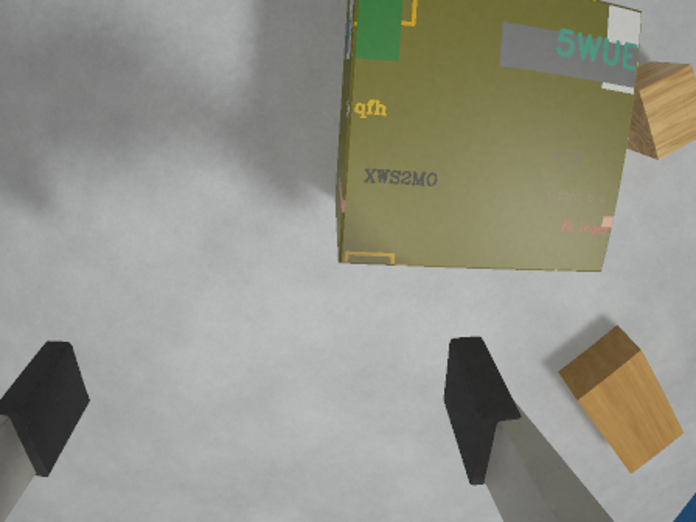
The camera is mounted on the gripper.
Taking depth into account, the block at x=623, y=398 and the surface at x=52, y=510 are 34.6 cm apart.
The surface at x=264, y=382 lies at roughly 22.7 cm from the camera.
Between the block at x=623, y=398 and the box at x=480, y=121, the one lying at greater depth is the block.
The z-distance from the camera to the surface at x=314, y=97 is 18.0 cm.
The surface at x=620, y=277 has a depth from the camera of 21.5 cm.
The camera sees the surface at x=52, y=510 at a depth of 26.7 cm.
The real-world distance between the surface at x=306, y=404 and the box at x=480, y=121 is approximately 16.1 cm.
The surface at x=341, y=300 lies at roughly 21.2 cm from the camera.
